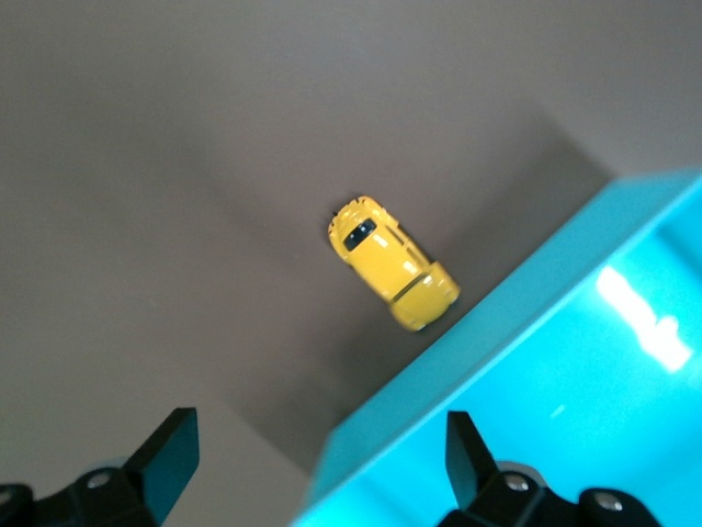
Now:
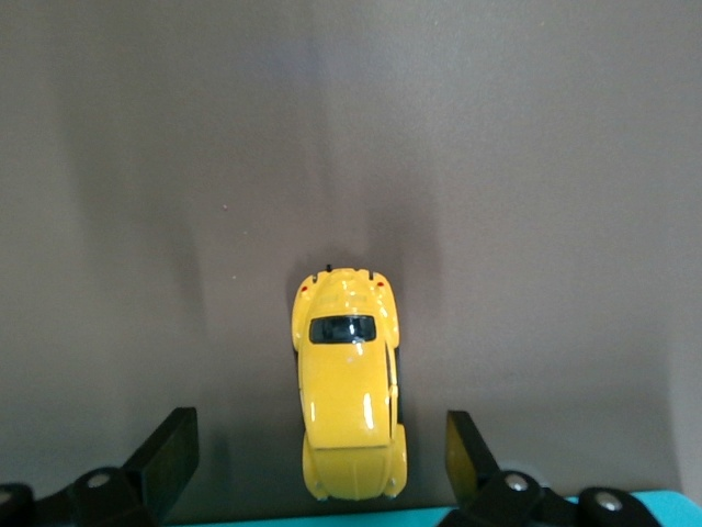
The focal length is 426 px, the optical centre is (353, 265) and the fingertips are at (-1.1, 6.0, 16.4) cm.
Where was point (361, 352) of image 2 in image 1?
[376, 237]
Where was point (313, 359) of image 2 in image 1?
[357, 258]
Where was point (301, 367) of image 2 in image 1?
[356, 269]
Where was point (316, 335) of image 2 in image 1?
[350, 246]
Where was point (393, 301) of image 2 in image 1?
[376, 203]
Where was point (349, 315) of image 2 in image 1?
[358, 225]
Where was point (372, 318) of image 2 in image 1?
[370, 218]
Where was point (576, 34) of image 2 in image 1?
out of view
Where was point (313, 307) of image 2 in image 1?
[340, 236]
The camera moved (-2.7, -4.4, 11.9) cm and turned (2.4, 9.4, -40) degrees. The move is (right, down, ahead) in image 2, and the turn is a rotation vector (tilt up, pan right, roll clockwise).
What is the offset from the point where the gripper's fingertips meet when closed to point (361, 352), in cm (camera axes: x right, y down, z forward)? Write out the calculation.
Same point in image 1: (376, 237)
Lens distortion: small
Without the rotation = (376, 237) rotated by (-2.4, -9.4, 40) degrees = (318, 251)
Parallax in y = 251 - 352 = -101 px
Pixels from centre = 251 - 265 = -14 px
Depth = (focal length * move down - pixels from centre * move ahead) / parallax = (426 * (-4.4) - (-14) * 11.9) / (-101) = (-1874.4 - (-166.6)) / (-101) = -1707.8 / (-101) = 16.9 cm
Right of the camera = (x - centre x) * depth / focal length = (361 - 353) * 16.9 / 426 = 0.3 cm
Down from the camera = (y - centre y) * depth / focal length = (352 - 265) * 16.9 / 426 = 3.5 cm
From the fingertips = (right, down, depth) - fingertips = (0.3, 3.5, 16.9) - (-1.1, 6.0, 16.4) = (1.4, -2.5, 0.5) cm
Between the fingers? no
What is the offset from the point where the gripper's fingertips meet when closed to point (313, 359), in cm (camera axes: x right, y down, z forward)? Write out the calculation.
Same point in image 1: (357, 258)
Lens distortion: small
Without the rotation = (357, 258) rotated by (-2.4, -9.4, 40) degrees = (290, 255)
Parallax in y = 255 - 359 = -104 px
Pixels from centre = 255 - 265 = -10 px
Depth = (focal length * move down - pixels from centre * move ahead) / parallax = (426 * (-4.4) - (-10) * 11.9) / (-104) = (-1874.4 - (-119)) / (-104) = -1755.4 / (-104) = 16.9 cm
Right of the camera = (x - centre x) * depth / focal length = (313 - 353) * 16.9 / 426 = -1.6 cm
Down from the camera = (y - centre y) * depth / focal length = (359 - 265) * 16.9 / 426 = 3.7 cm
From the fingertips = (right, down, depth) - fingertips = (-1.6, 3.7, 16.9) - (-1.1, 6.0, 16.4) = (-0.5, -2.3, 0.5) cm
Between the fingers? no
